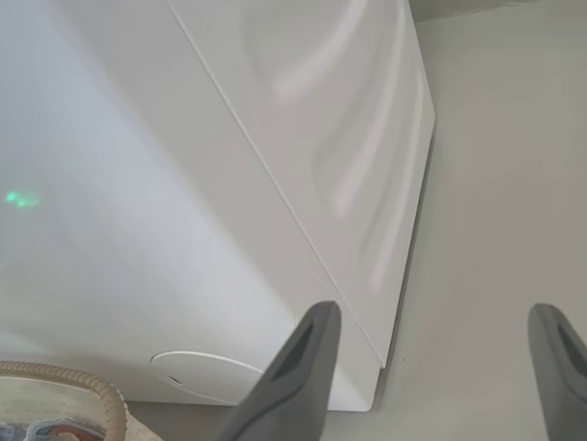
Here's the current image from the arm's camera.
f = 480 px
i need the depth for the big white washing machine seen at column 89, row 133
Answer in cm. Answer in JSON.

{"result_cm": 20.1}

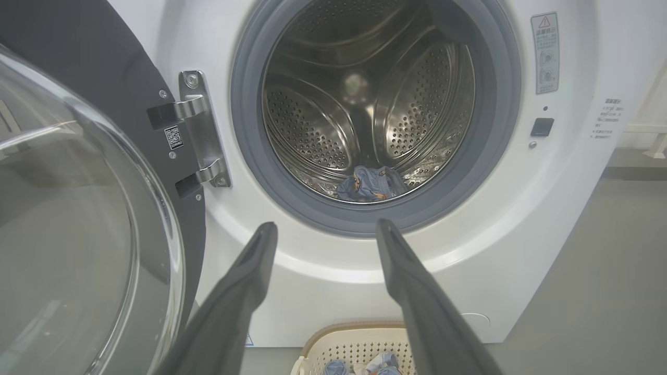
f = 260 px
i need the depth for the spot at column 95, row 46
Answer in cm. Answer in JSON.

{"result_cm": 16.1}

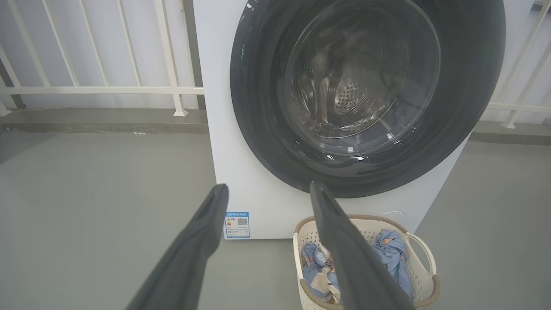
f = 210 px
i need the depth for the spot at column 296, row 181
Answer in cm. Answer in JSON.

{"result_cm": 46.1}

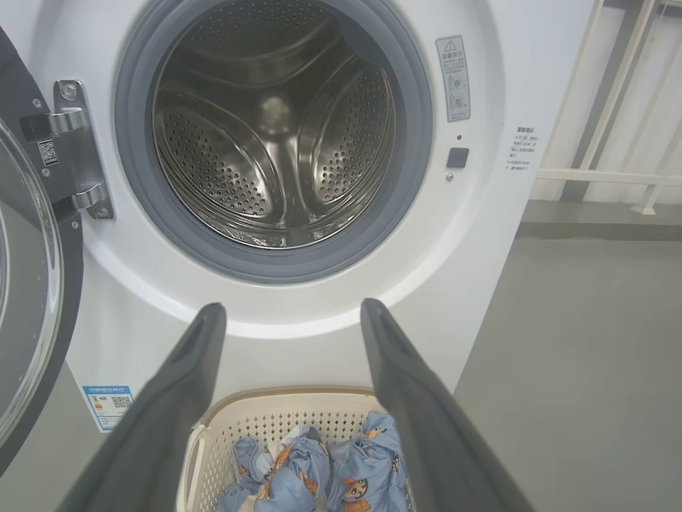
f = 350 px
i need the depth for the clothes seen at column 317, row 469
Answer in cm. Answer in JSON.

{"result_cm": 42.1}

